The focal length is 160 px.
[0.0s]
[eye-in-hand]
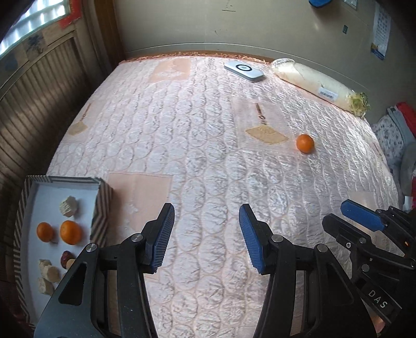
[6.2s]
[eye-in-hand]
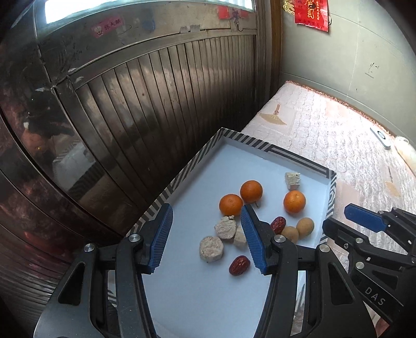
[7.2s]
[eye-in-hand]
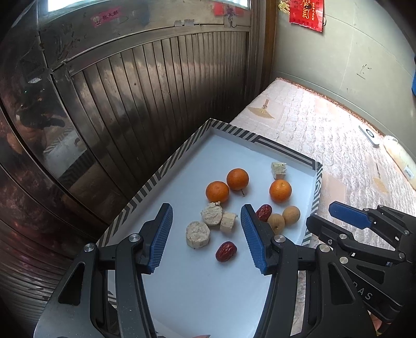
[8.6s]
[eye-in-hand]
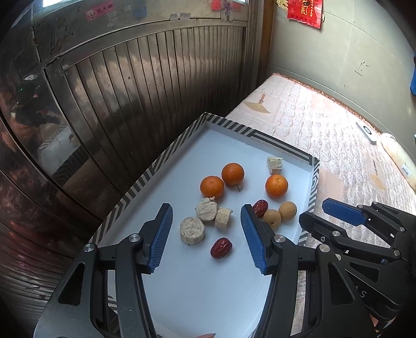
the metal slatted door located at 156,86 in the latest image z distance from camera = 272 mm.
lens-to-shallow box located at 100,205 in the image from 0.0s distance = 160 mm.
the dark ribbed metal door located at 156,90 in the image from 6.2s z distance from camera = 248 mm.
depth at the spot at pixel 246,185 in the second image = 215 mm.
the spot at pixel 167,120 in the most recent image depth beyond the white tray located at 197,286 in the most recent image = 202 mm.
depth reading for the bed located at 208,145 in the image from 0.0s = 235 mm.
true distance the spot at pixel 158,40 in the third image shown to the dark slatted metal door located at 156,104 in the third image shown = 130 mm.
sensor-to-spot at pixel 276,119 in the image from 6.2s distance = 356 mm.
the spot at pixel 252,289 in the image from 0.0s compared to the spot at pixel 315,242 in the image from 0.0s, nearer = The spot at pixel 252,289 in the image from 0.0s.
